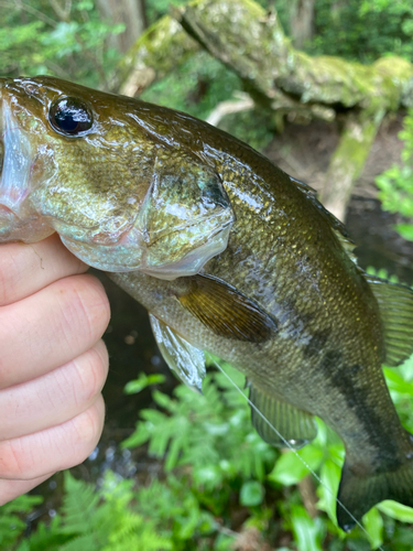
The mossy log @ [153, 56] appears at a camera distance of 2.07 m.
